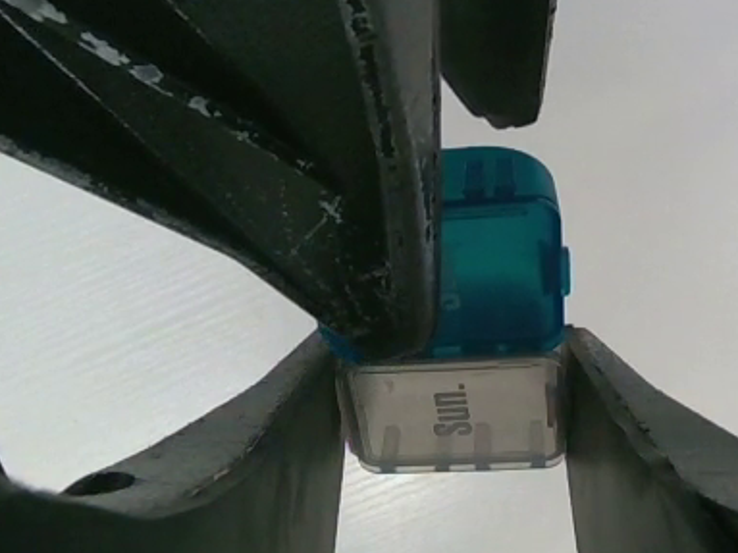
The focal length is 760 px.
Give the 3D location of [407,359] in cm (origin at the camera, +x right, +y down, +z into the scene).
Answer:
(0.7, 1.4, 12.7)

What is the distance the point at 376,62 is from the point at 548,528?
340 millimetres

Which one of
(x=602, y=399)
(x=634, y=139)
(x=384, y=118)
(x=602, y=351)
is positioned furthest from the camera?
(x=634, y=139)

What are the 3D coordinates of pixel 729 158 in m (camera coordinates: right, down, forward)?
(0.175, -0.057, 0.347)

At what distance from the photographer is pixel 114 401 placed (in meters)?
0.37

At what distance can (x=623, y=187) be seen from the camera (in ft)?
1.15

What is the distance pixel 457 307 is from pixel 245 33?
5.9 cm

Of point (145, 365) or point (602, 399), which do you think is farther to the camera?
point (145, 365)

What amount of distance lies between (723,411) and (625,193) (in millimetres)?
121

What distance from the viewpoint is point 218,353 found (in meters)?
0.36

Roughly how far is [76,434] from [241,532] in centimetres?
32.2

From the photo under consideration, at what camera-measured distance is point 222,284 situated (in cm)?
36.1

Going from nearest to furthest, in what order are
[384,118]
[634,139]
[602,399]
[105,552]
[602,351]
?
[105,552] < [384,118] < [602,399] < [602,351] < [634,139]

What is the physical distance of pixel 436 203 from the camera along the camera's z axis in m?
0.10

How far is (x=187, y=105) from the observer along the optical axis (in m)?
0.09

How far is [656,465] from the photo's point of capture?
0.08 meters

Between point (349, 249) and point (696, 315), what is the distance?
305mm

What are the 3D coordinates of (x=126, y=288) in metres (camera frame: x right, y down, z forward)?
(-0.110, 0.005, 0.363)

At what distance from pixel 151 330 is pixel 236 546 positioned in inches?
11.91

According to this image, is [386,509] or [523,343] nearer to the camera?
[523,343]

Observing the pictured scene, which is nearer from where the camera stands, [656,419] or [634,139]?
[656,419]

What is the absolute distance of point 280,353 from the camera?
14.31 inches

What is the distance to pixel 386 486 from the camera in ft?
1.21
